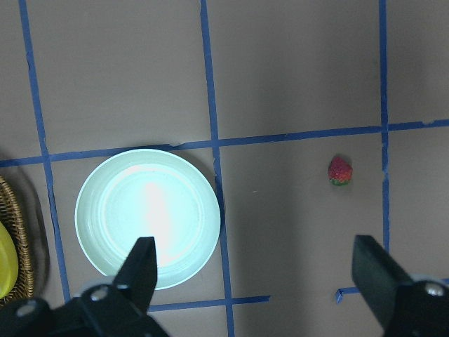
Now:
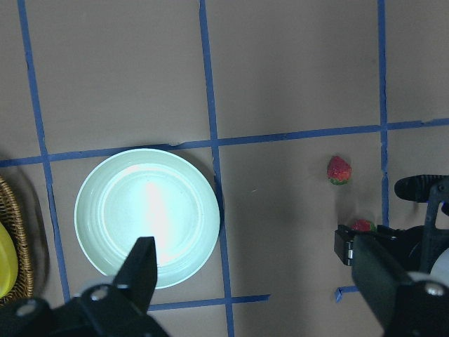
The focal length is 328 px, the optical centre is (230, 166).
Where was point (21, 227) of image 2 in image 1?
[21, 227]
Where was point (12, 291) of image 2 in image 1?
[12, 291]
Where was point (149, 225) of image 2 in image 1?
[150, 225]
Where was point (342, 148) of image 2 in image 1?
[343, 149]
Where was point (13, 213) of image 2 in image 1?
[14, 213]
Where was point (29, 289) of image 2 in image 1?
[30, 290]
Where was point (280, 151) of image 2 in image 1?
[281, 152]
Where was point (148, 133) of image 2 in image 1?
[149, 133]
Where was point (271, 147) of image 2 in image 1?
[272, 148]
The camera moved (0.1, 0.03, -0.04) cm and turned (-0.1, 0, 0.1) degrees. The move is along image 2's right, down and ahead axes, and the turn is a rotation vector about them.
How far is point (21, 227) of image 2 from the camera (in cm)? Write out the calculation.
Match in image 1: (21, 227)
Lens distortion: small
Corrected for the turn = (21, 227) rotated by (0.1, 0, -0.1) degrees = (21, 227)
Shift in x = 21 - 21 = 0 px, too small to triangulate
Depth ~ 43.4 cm
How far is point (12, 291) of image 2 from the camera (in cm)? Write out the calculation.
Match in image 1: (12, 291)
Lens distortion: small
Corrected for the turn = (12, 291) rotated by (0.1, 0, -0.1) degrees = (12, 291)
Shift in x = 12 - 12 = 0 px, too small to triangulate
Depth ~ 46.1 cm
